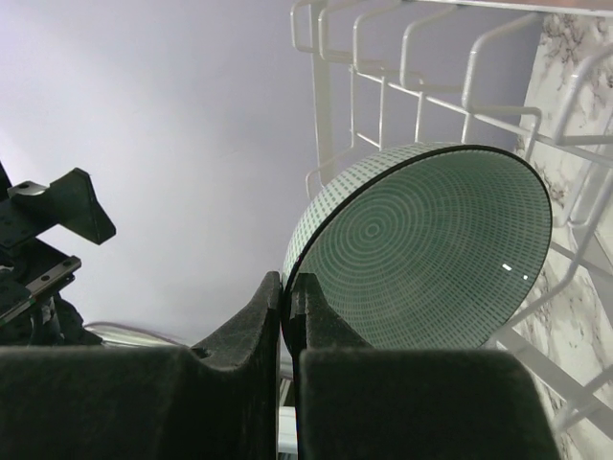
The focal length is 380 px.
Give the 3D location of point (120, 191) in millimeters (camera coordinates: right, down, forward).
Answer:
(-350, -75, 698)

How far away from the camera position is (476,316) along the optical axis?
0.582 ft

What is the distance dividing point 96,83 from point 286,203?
0.357 m

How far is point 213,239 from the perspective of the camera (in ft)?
2.314

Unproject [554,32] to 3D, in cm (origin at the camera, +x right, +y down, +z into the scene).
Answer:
(23.8, -19.3, 36.0)

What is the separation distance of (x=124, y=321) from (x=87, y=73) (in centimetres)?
57.9

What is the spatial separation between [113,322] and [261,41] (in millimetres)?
766

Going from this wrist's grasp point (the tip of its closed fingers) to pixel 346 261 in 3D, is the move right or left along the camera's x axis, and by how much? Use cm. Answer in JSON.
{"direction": "right", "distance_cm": 2.4}

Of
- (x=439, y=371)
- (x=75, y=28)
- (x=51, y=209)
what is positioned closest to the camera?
(x=439, y=371)

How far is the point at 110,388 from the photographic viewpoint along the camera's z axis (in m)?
0.032

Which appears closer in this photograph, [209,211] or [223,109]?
[223,109]

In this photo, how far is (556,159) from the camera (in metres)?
0.338

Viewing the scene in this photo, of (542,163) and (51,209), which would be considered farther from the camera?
(542,163)

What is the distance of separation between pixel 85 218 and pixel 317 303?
0.913 feet

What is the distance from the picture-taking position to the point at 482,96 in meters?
0.475

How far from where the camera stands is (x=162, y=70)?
55.6cm

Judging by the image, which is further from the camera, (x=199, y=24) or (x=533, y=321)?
(x=199, y=24)

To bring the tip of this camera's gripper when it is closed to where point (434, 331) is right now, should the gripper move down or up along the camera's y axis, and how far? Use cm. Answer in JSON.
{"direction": "down", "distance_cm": 3.0}

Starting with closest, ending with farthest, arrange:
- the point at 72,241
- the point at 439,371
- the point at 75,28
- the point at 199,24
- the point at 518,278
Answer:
the point at 439,371
the point at 518,278
the point at 199,24
the point at 75,28
the point at 72,241

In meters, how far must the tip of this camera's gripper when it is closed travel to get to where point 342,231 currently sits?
0.033

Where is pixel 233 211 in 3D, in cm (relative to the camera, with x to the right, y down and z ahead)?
(-13.1, -3.6, 66.1)

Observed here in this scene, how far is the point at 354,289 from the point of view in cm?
18.2

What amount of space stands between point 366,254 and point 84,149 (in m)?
0.666

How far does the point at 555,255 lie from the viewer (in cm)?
32.5

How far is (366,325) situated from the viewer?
0.183 meters

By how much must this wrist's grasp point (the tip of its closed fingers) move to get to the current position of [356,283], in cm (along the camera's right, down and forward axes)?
(3.0, 0.7, 3.3)

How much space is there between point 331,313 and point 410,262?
0.323ft
